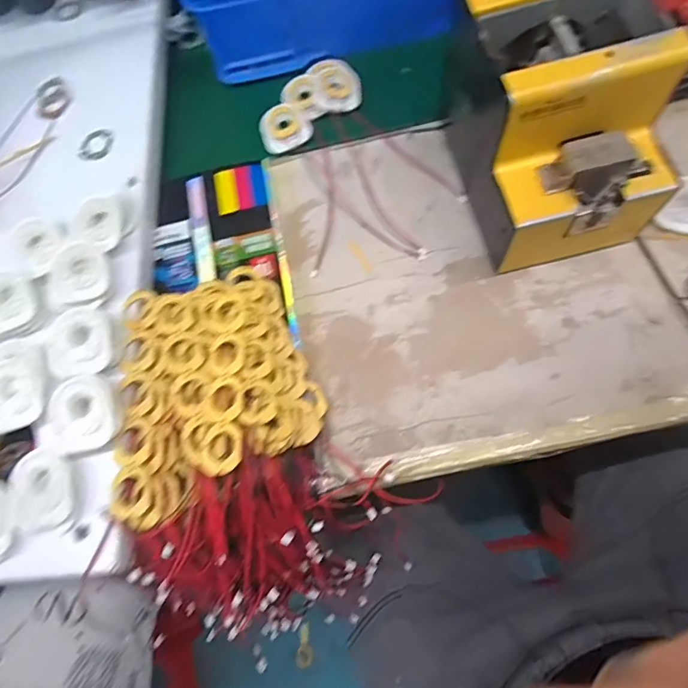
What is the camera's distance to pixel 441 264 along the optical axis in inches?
16.74

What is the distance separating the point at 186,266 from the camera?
0.460 meters

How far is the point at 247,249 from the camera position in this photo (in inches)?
18.05

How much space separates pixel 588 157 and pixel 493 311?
0.446ft

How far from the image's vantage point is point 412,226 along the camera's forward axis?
17.48 inches

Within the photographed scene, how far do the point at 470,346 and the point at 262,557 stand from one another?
0.784 feet

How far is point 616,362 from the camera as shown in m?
0.376

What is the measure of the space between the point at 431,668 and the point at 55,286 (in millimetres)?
483

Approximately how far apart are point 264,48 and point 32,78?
0.887 feet

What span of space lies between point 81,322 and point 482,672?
466 millimetres

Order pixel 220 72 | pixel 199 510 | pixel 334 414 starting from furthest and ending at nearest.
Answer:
1. pixel 220 72
2. pixel 334 414
3. pixel 199 510

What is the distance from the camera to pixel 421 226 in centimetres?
44.2

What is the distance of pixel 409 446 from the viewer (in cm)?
37.3

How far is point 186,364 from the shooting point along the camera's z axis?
0.387 meters

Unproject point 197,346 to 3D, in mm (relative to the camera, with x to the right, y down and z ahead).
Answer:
(-125, 2, 393)

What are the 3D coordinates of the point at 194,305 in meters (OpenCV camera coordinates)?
(-0.134, -0.035, 0.412)

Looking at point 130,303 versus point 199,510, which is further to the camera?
point 130,303

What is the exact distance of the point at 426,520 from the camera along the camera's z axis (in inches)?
19.89

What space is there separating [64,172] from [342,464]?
0.413 metres

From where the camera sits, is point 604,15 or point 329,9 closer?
point 604,15

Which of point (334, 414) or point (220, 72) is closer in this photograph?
point (334, 414)

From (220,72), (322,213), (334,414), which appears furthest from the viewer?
(220,72)

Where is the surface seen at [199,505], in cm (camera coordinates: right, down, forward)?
(-11.0, 12.3, 35.1)
